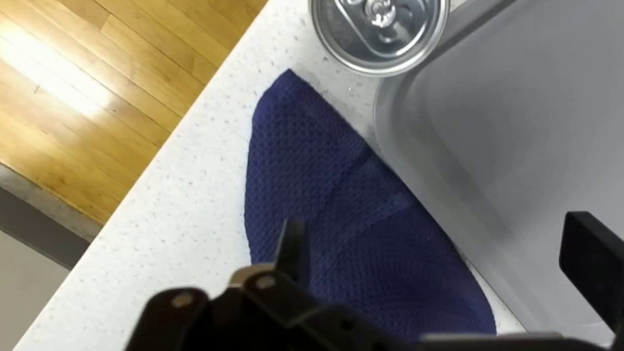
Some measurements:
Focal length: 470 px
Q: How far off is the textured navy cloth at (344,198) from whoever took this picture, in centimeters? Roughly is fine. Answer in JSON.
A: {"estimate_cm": 32}
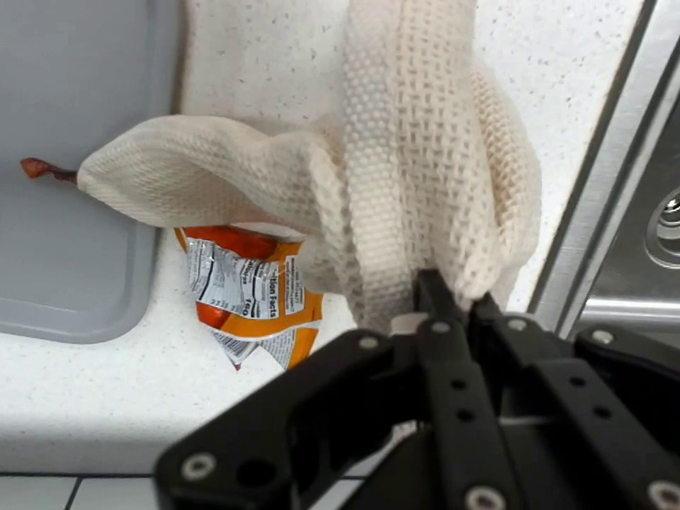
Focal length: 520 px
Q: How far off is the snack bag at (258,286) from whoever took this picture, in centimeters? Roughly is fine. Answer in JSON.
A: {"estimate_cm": 37}
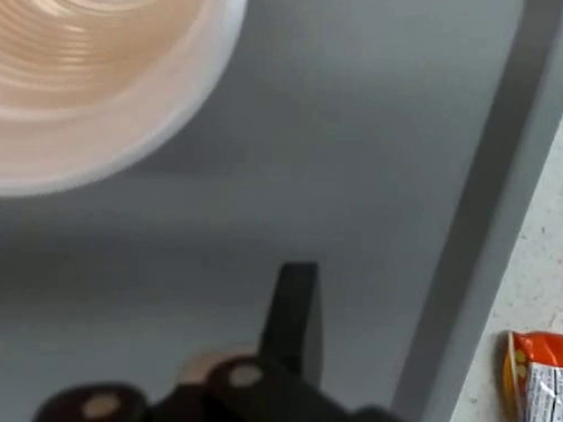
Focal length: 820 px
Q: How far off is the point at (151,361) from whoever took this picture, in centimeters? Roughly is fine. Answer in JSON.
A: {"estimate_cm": 32}
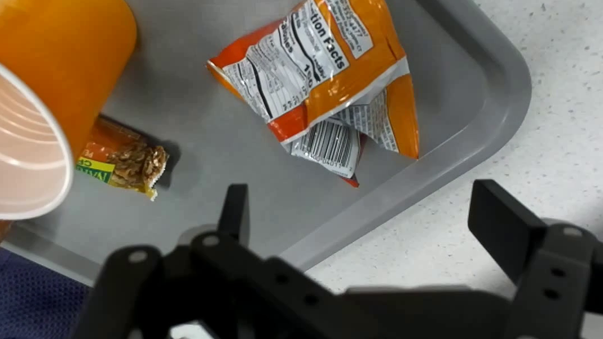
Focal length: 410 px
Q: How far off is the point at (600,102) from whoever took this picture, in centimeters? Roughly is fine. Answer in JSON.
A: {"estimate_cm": 26}
